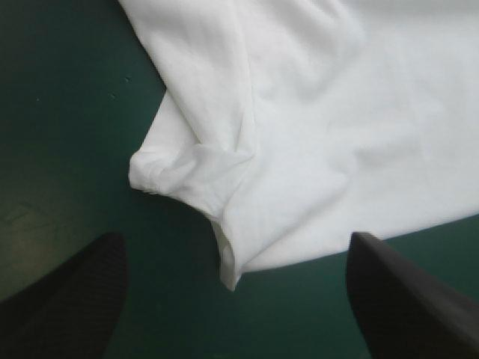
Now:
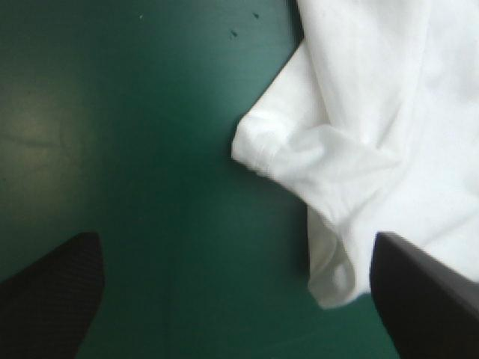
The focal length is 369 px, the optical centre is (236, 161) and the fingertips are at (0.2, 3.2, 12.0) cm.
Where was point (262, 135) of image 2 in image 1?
[149, 164]
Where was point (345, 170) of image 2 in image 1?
[211, 172]
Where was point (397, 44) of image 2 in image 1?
[228, 73]
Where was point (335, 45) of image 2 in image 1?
[184, 84]
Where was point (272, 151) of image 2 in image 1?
[156, 173]
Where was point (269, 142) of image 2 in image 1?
[155, 167]
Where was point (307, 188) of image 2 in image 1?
[186, 193]
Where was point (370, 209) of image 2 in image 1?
[238, 197]
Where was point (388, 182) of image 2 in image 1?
[248, 173]
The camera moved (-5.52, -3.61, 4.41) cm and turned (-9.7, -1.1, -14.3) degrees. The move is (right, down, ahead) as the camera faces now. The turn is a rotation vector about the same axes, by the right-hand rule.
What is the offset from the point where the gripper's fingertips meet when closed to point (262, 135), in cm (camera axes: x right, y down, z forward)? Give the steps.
In image 1: (149, 164)
Lens distortion: small
With the camera's turn undone = (149, 164) rotated by (9.7, 1.1, 14.3) degrees = (165, 81)
Parallax in x = 165 - 262 = -97 px
Pixels from centre = 165 - 236 = -71 px
Depth = (focal length * move right - pixels from centre * move ahead) / parallax = (369 * (-5.52) - (-71) * 4.41) / (-97) = (-2036.88 - (-313.11)) / (-97) = -1723.77 / (-97) = 17.8 cm
Right of the camera = (x - centre x) * depth / focal length = (262 - 236) * 17.8 / 369 = 1.3 cm
Down from the camera = (y - centre y) * depth / focal length = (135 - 161) * 17.8 / 369 = -1.3 cm
Offset = (right, down, depth) - fingertips = (1.3, -1.3, 17.8) - (0.2, 3.2, 12.0) = (1.1, -4.5, 5.8) cm
Between the fingers? no
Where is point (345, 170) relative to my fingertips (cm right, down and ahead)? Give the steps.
In image 1: (211, 172)
Lens distortion: small
With the camera's turn undone = (211, 172) rotated by (9.7, 1.1, 14.3) degrees = (224, 104)
Parallax in x = 224 - 345 = -121 px
Pixels from centre = 224 - 236 = -12 px
Depth = (focal length * move right - pixels from centre * move ahead) / parallax = (369 * (-5.52) - (-12) * 4.41) / (-121) = (-2036.88 - (-52.92)) / (-121) = -1983.96 / (-121) = 16.4 cm
Right of the camera = (x - centre x) * depth / focal length = (345 - 236) * 16.4 / 369 = 4.8 cm
Down from the camera = (y - centre y) * depth / focal length = (170 - 161) * 16.4 / 369 = 0.4 cm
Offset = (right, down, depth) - fingertips = (4.8, 0.4, 16.4) - (0.2, 3.2, 12.0) = (4.6, -2.8, 4.4) cm
Between the fingers? no
